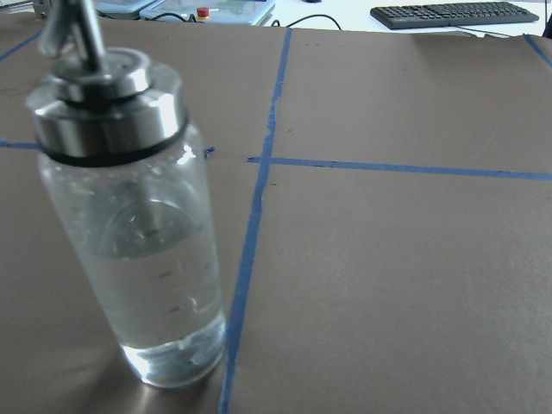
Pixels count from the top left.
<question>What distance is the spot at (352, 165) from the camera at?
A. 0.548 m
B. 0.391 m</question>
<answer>B. 0.391 m</answer>
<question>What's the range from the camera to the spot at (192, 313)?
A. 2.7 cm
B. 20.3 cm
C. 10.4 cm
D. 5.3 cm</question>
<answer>B. 20.3 cm</answer>
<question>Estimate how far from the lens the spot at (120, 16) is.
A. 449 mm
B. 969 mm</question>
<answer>B. 969 mm</answer>
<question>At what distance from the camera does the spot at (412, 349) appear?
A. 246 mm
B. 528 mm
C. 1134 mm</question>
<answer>A. 246 mm</answer>
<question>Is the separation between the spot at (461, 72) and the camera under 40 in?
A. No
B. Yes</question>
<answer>B. Yes</answer>
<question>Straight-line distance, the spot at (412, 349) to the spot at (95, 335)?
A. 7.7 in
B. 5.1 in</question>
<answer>A. 7.7 in</answer>
